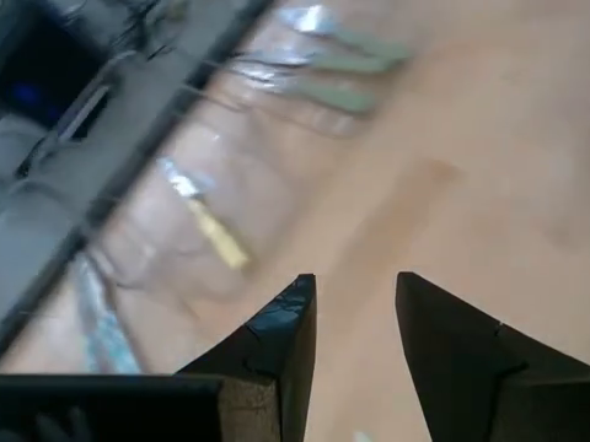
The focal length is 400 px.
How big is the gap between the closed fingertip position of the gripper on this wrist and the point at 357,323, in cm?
22.1

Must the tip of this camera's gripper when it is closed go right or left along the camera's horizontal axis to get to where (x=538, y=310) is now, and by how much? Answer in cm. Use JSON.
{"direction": "right", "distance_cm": 15.2}

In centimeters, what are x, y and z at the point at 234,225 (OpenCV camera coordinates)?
(-6.3, 0.5, 41.8)

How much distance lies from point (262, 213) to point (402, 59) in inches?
8.37

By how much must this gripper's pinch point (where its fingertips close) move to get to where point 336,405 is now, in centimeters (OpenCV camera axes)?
(1.5, 12.1, 19.2)

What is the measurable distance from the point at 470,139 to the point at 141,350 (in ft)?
1.227

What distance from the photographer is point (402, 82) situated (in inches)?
15.42

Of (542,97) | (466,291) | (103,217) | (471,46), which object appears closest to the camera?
(466,291)

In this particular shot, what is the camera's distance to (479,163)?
0.323 meters

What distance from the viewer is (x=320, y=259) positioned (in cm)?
35.6

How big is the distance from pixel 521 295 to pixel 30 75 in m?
2.546

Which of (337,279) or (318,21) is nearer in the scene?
(337,279)

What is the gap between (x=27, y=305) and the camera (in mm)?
508

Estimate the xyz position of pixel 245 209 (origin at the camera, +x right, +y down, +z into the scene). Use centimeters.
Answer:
(-5.1, -1.2, 42.1)

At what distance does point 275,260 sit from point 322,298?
63mm

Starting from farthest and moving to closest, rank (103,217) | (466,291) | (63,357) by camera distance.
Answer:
(103,217) → (63,357) → (466,291)

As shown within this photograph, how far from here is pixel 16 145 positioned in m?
2.614

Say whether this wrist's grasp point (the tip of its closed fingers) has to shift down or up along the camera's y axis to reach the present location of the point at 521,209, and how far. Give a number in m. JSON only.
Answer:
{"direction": "up", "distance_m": 0.029}

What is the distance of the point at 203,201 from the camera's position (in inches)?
17.84

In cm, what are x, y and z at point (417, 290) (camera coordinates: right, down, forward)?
(2.8, 1.6, 8.9)

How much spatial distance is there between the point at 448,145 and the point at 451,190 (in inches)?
1.77

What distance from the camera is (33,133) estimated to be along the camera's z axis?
260.6 centimetres

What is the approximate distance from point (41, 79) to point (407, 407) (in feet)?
8.284

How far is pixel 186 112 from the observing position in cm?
52.9

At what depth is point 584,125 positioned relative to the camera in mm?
295

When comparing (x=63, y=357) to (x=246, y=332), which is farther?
(x=63, y=357)

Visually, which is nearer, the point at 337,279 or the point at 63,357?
the point at 337,279
